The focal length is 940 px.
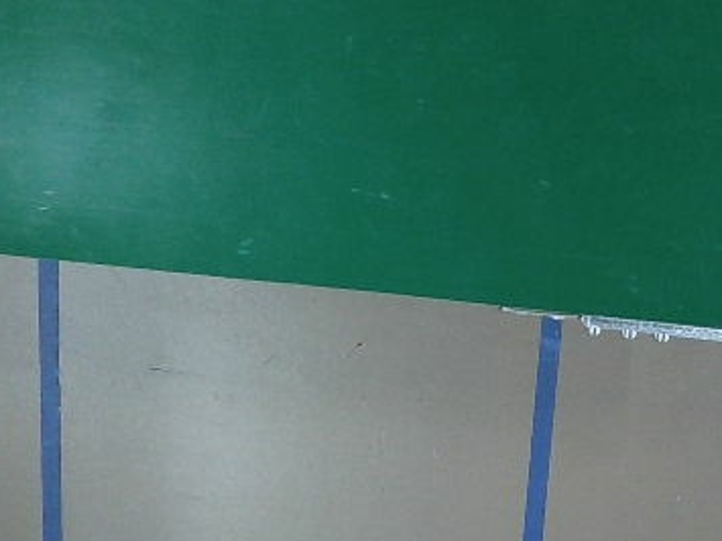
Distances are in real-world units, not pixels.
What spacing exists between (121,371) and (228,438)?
6.3cm

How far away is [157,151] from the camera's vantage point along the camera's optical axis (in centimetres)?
38.6

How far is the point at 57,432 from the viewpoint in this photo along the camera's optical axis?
19.15 inches

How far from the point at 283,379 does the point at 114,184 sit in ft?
0.439

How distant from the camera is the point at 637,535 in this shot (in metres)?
0.464

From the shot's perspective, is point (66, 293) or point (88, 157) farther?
point (66, 293)

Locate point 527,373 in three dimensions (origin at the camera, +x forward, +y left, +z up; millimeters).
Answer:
(457, -82, -51)

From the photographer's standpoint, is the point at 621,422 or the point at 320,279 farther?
the point at 621,422

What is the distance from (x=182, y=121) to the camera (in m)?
0.384

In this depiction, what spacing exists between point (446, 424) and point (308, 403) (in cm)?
7.0

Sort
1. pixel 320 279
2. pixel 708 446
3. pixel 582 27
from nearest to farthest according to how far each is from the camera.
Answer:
pixel 582 27 → pixel 320 279 → pixel 708 446

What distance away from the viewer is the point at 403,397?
465mm

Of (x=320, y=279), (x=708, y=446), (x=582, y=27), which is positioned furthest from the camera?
(x=708, y=446)

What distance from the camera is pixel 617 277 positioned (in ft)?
1.225

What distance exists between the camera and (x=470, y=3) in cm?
36.5

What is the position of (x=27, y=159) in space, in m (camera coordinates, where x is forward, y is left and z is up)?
(0.393, 0.133, 0.044)

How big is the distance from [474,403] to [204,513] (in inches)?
5.90

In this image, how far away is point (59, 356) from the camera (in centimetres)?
48.0

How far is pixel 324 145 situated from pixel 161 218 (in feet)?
0.238

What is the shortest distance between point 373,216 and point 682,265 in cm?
12.6

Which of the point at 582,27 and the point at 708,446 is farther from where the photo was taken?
the point at 708,446

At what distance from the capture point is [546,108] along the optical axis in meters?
0.368

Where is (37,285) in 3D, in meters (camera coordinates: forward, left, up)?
(0.475, 0.157, -0.008)
